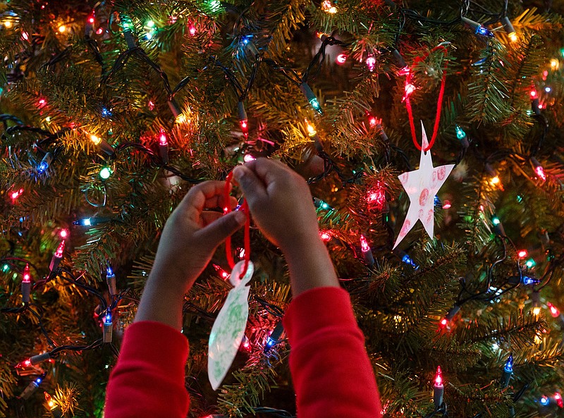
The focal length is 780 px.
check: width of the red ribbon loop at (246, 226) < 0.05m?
yes
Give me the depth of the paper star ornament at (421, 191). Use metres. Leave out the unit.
0.829
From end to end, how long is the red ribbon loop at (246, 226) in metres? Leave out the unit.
0.089
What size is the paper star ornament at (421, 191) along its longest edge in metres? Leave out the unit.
0.136
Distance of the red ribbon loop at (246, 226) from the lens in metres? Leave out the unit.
0.660
